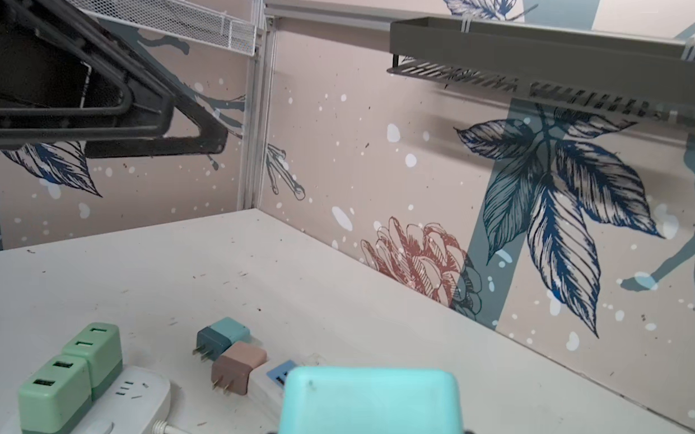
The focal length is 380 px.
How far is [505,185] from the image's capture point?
61.1 cm

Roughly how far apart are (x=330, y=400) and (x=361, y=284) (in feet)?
1.907

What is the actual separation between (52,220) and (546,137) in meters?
0.822

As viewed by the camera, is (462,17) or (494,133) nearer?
(462,17)

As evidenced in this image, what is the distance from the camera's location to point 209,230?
0.753 m

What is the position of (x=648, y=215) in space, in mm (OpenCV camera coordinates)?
(417, -2, 498)

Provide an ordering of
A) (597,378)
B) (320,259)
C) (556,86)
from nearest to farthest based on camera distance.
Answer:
(556,86) → (597,378) → (320,259)

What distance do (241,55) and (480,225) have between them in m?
0.610

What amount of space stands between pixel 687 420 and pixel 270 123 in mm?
910

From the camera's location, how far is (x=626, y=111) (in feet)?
1.320

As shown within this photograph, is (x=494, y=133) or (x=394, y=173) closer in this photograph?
(x=494, y=133)

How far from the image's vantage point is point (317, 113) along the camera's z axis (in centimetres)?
82.9

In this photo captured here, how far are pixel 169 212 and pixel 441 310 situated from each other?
1.953ft

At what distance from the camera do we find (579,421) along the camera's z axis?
434mm

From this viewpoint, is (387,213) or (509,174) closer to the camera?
(509,174)

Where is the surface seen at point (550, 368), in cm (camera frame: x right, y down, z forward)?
(29.9, 20.9, 52.7)

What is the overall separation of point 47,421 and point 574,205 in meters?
0.641

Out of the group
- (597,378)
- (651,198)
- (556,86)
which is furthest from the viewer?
(597,378)

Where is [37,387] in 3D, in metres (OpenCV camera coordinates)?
(-0.216, 0.113, 0.272)

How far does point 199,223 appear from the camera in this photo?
775 mm

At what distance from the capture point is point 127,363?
41.1cm

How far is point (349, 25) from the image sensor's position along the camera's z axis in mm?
708

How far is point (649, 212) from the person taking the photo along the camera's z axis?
49.6 centimetres
